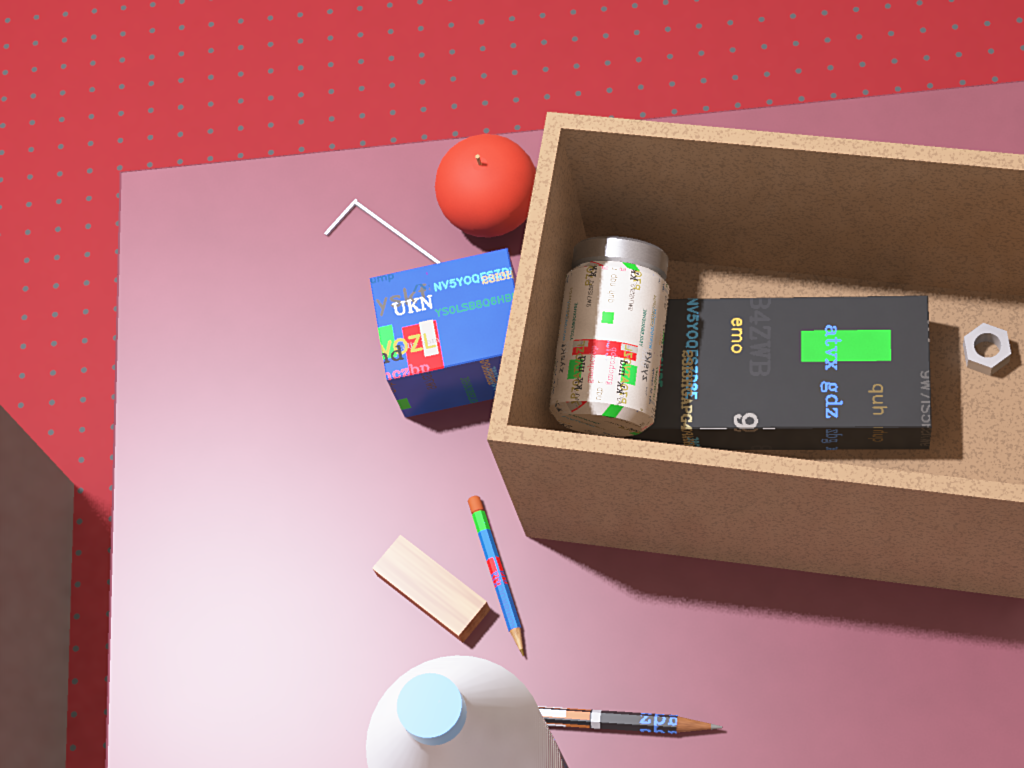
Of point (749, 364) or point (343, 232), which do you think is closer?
point (749, 364)

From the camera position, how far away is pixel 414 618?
4.540 feet

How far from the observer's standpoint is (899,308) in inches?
54.02

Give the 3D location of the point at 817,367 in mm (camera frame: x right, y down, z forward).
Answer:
(181, -10, 1365)

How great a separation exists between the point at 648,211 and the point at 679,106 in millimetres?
808

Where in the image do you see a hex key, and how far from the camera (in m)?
(382, 223), 1.482 m

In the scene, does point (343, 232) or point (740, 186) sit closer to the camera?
point (740, 186)

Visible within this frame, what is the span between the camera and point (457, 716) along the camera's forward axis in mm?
1037

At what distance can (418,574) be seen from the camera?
137.6cm

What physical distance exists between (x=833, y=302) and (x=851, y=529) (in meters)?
0.166

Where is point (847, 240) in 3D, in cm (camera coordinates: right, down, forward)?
(20.1, -8.6, 137.5)

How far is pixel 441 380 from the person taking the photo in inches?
54.68

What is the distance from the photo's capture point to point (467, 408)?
1430 millimetres

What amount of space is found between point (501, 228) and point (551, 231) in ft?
0.436

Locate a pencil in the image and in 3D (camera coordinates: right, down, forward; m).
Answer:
(622,720), at (0.064, 0.195, 1.334)

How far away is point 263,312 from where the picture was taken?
1.473 m

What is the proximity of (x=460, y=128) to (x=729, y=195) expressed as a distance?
87.8 centimetres

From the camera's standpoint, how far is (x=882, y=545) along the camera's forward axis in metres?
1.292

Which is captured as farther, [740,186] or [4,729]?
[4,729]
